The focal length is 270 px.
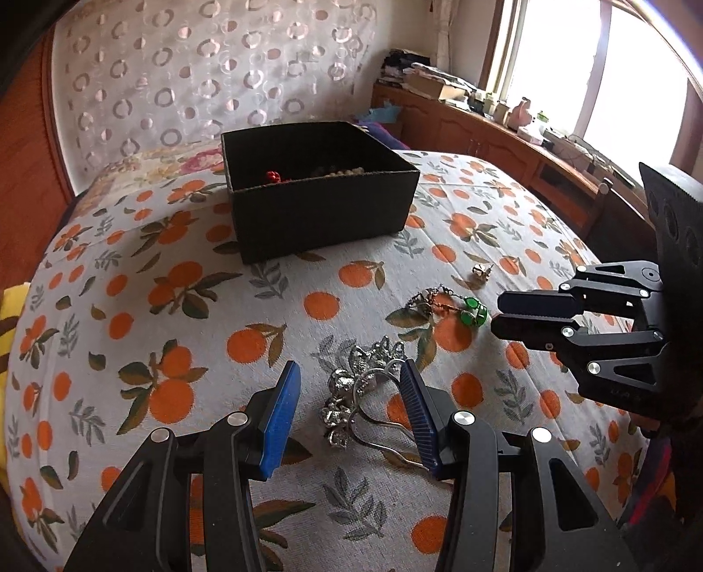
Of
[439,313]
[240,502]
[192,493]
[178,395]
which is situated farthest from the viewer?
[439,313]

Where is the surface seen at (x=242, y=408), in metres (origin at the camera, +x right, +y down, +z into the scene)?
(-0.051, 0.052, 0.114)

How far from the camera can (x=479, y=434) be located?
0.065 m

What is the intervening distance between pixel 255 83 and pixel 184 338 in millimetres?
2036

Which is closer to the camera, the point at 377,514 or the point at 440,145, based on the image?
the point at 377,514

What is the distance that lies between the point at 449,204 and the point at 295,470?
26.8 centimetres

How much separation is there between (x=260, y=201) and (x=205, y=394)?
4.18 inches

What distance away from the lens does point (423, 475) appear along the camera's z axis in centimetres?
10.3

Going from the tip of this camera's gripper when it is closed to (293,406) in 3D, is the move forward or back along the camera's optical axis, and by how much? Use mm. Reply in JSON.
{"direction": "back", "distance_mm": 30}

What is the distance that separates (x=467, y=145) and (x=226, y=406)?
1.637 m

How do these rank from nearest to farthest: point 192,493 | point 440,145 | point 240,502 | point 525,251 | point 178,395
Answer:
point 240,502
point 192,493
point 178,395
point 525,251
point 440,145

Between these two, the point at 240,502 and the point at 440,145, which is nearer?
the point at 240,502

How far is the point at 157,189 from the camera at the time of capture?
22.5cm

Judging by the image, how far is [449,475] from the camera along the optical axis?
0.062 metres

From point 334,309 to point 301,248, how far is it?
0.053 meters

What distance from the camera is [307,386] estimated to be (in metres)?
0.126

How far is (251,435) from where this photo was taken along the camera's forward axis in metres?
0.072

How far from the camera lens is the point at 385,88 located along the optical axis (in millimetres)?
1615

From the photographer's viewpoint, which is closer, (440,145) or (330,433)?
(330,433)

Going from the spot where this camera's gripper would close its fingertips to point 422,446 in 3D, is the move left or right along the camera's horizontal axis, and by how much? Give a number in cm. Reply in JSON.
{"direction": "right", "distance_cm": 2.3}

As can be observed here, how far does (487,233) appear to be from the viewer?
9.30 inches

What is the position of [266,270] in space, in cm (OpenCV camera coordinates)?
(-5.5, -1.9, 17.0)

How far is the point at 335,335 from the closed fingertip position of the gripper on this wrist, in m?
0.024

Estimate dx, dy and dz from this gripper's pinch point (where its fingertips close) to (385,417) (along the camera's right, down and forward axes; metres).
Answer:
(0.017, 0.022, -0.010)

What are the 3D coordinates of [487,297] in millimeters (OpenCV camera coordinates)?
(100, -2, 181)

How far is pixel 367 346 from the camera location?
5.69 inches

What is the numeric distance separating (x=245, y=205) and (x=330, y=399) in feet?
0.361
